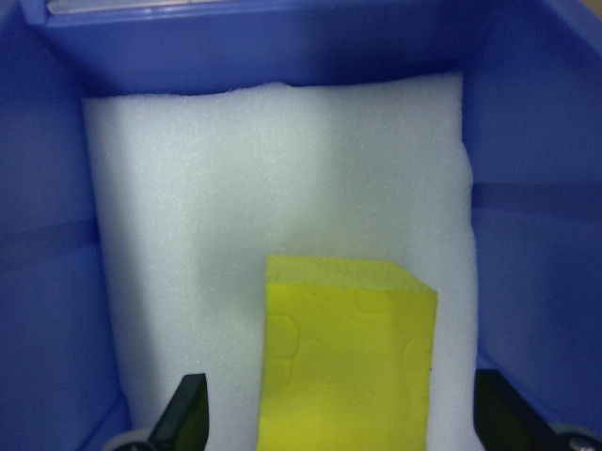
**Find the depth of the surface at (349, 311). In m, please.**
0.143 meters

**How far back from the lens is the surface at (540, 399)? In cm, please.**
16.6 centimeters

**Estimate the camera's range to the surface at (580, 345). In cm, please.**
14.2 centimeters

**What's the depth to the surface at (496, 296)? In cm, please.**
19.3 centimeters

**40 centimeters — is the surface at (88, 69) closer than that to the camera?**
Yes

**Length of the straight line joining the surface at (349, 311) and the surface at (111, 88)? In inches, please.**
5.5 inches

